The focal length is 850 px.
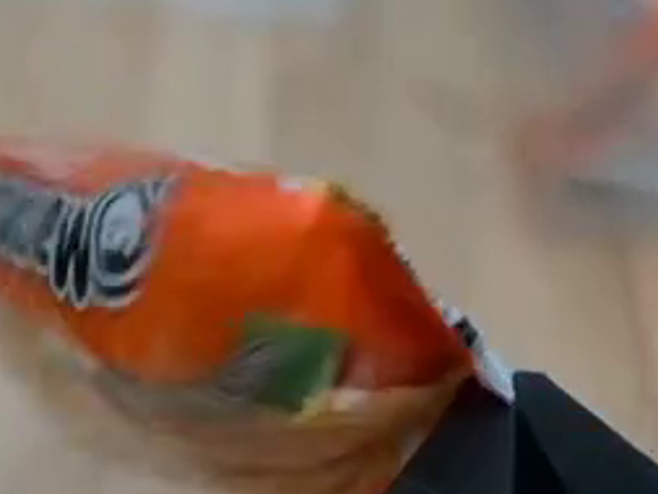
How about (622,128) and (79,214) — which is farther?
(622,128)

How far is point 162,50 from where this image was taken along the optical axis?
0.34 m

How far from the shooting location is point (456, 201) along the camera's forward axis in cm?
32.1

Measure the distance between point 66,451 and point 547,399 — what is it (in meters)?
0.20

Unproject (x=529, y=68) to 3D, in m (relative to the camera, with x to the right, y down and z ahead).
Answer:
(0.088, -0.078, 0.363)

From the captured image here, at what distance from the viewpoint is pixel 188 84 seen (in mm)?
337

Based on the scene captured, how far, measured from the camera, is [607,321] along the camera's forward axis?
0.980 feet

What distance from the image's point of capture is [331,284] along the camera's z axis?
0.334 feet

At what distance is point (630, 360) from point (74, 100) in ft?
0.74

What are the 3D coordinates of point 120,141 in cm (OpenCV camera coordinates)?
(-7.4, -3.8, 32.0)

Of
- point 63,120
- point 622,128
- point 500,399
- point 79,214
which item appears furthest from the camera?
point 63,120

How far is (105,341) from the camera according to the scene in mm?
113

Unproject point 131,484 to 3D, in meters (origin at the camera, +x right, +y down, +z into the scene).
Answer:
(-0.057, 0.070, 0.254)

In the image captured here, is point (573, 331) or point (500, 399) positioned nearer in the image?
point (500, 399)

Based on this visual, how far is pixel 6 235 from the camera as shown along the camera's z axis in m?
0.13

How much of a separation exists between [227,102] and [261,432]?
0.24 meters

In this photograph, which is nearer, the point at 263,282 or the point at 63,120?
the point at 263,282

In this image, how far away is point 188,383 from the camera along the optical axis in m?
0.11

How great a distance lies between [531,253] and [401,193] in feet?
0.18

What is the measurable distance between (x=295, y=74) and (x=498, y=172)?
0.09m

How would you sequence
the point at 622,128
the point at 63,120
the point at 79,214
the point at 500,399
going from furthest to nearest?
the point at 63,120 > the point at 622,128 > the point at 79,214 > the point at 500,399

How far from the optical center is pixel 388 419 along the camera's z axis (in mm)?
102
